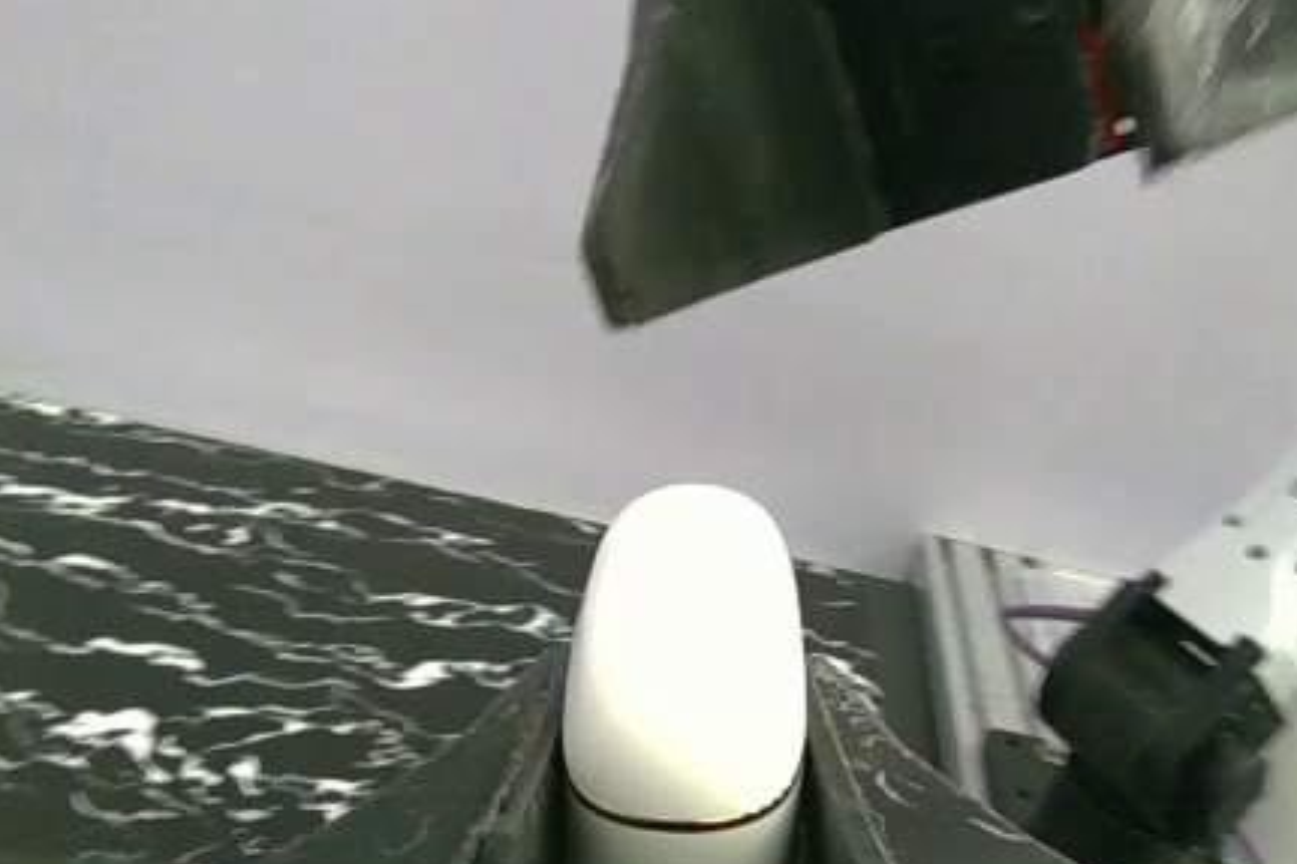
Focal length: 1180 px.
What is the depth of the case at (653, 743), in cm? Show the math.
True size: about 2.2 cm
Edges: (561, 743), (804, 743)
Size in pixels = 804 - 561 = 243 px
Distance from the camera = focal length * true size / size in pixels = 1180 * 2.2 / 243 = 10.7 cm
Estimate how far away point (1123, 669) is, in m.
0.459
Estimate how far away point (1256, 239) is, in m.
0.704
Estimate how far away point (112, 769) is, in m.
0.485
